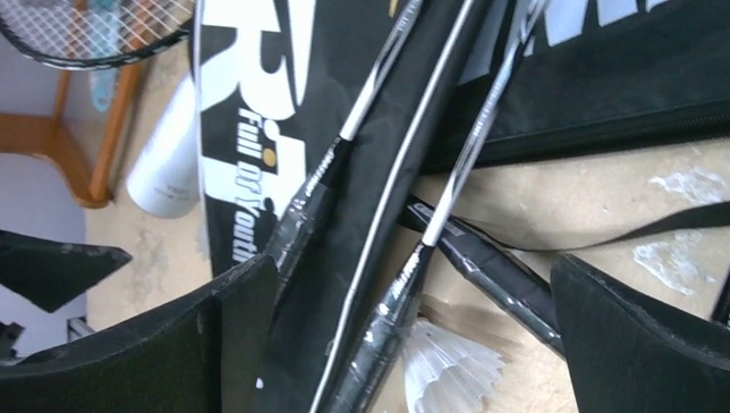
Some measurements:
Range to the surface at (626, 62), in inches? 9 inches
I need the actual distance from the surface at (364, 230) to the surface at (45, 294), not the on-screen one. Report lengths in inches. 9 inches
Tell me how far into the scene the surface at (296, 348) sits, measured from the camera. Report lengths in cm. 36 centimetres
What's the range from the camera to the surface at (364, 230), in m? 0.29 metres
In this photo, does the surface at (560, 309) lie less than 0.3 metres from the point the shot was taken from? yes
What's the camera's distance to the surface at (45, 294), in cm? 35 centimetres
